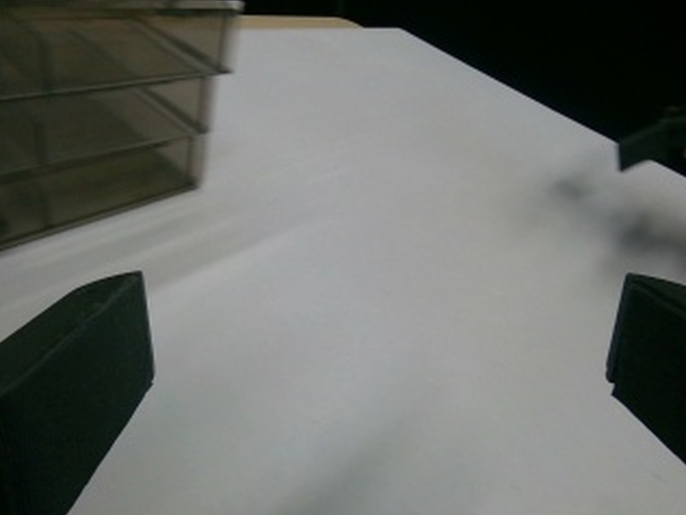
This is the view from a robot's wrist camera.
- Camera-to-box at pixel (42,128) range? (in cm)
= 17.4
- Pick the nearer of the spot at (191,267) and the spot at (286,213).
= spot at (191,267)
- between the spot at (533,329) and the spot at (249,293) which is further from camera
= spot at (533,329)
- Estimate the real-world distance between the spot at (249,293) and the box at pixel (42,128). (in cm)
= 10.4
- What distance separates the spot at (286,213) from the spot at (191,267)? (in cm)
= 7.1
- Which is nearer to the camera, would you say: the spot at (475,260) or the spot at (442,68)?
= spot at (475,260)
- What distance separates the spot at (74,163) from the camera? (in cm)
= 19.3
- How much is the distance from the spot at (74,163) to the spot at (533,329)? (in cm)
= 23.7
